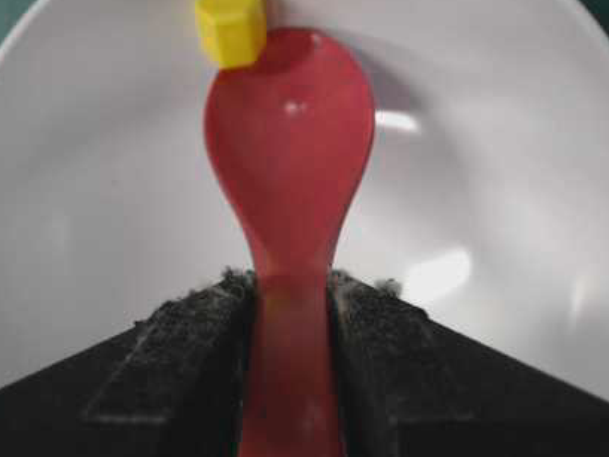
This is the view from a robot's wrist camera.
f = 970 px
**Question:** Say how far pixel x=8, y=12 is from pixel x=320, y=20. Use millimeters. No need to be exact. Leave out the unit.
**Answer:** 107

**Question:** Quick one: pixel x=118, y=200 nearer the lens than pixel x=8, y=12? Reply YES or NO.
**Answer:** YES

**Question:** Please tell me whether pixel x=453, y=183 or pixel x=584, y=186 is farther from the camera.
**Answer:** pixel x=453, y=183

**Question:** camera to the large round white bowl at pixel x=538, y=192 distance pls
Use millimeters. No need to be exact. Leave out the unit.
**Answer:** 221

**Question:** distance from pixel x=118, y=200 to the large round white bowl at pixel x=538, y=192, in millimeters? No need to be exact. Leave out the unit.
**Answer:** 100

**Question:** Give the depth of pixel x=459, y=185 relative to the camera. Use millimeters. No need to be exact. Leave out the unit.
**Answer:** 238

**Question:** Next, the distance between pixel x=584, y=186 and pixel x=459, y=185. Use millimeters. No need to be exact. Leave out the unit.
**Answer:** 38

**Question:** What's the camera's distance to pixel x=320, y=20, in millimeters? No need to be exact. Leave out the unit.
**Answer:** 220

